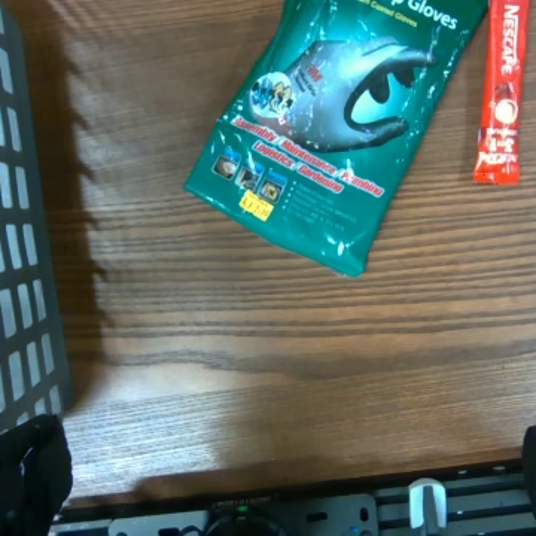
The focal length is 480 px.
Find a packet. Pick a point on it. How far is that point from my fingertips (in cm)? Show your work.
Where the fingertips would meet: pixel (298, 440), depth ≈ 9.5 cm
Packet: pixel (304, 163), depth ≈ 33.5 cm
Ahead = object depth − fingertip depth = 33.5 − 9.5 = 24.0 cm
Right of the fingertips ≈ 0.2 cm
Down from the fingertips ≈ -10.8 cm
Distance = √(ahead² + right² + down²) = √(24.0² + 0.2² + (-10.8)²) = 26.3 cm
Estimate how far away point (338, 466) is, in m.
0.377
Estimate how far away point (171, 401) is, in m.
0.370
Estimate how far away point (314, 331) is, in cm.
36.5
